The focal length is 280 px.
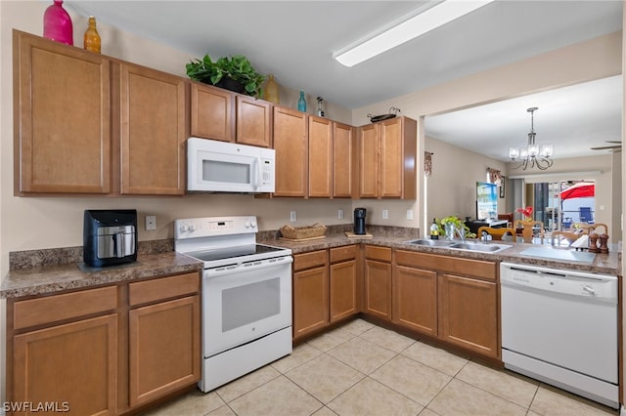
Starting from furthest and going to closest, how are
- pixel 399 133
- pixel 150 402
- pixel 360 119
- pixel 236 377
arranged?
pixel 360 119
pixel 399 133
pixel 236 377
pixel 150 402

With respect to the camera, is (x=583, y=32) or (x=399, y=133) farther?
(x=399, y=133)

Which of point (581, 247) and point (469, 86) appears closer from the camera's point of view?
point (581, 247)

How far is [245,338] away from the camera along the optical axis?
2113 mm

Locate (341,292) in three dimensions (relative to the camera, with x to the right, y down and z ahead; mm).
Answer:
(302, 884, 2924)

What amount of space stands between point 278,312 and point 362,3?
2345mm

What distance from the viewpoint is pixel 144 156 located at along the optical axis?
6.35 feet

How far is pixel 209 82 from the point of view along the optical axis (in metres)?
2.30

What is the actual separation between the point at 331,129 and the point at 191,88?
1.56 m

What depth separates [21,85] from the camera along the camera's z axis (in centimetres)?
152

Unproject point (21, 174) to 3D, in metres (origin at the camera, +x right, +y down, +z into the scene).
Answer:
(-1.60, -0.19, 1.54)

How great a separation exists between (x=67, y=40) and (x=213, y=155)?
1.07 m

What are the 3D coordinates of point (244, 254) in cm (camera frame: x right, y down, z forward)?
(-55, 37, 222)

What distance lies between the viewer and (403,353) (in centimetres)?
246

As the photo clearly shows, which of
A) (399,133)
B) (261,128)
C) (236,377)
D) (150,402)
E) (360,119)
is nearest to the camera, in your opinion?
(150,402)

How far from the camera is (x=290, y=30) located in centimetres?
212

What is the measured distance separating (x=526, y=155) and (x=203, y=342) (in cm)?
582

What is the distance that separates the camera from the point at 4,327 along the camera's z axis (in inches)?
66.4

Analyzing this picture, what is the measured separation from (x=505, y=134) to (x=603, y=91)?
2112 millimetres

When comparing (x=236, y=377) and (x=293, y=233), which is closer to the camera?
(x=236, y=377)

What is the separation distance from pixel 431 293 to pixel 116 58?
317 centimetres

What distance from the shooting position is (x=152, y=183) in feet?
6.47

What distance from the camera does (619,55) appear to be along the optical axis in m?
2.08
